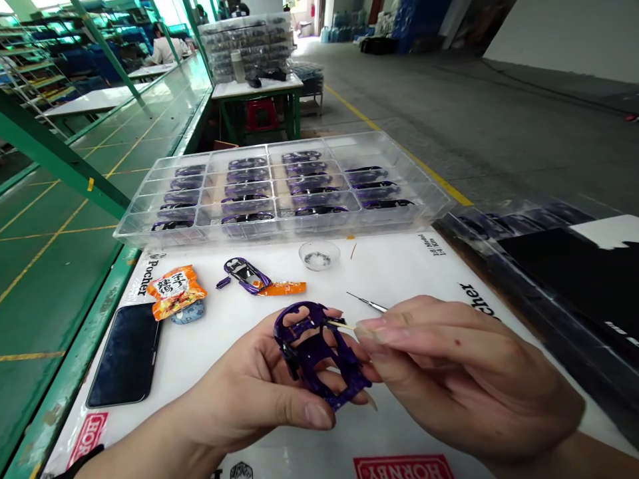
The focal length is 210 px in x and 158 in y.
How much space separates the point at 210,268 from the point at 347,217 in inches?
11.22

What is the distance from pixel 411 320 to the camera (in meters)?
0.143

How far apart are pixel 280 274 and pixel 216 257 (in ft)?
0.458

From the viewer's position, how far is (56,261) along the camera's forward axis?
353 mm

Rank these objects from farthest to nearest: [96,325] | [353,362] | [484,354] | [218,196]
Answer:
[218,196], [96,325], [353,362], [484,354]

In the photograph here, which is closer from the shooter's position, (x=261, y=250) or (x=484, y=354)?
(x=484, y=354)

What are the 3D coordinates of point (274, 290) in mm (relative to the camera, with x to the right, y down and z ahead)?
(-75, 112, 333)

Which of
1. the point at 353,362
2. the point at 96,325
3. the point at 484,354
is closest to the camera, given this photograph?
the point at 484,354

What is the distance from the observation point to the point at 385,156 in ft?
1.804

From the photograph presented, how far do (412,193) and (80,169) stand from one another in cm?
61.1

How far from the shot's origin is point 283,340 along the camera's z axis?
144 millimetres

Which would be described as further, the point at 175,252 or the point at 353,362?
the point at 175,252

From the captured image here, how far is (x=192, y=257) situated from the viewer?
1.242 feet

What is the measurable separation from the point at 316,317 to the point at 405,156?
1.573 feet

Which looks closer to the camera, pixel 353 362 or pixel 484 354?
pixel 484 354

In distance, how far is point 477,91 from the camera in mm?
2392

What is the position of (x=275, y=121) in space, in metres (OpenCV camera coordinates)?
(-0.495, -1.718, 2.279)

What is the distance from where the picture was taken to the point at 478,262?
1.949ft

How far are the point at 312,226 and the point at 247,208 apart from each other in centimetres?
14.0

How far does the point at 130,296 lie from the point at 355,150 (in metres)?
0.705

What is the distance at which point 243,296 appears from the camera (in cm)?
32.2

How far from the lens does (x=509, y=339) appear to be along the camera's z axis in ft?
0.394

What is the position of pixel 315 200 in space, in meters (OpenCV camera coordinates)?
(-0.011, -0.103, 0.429)
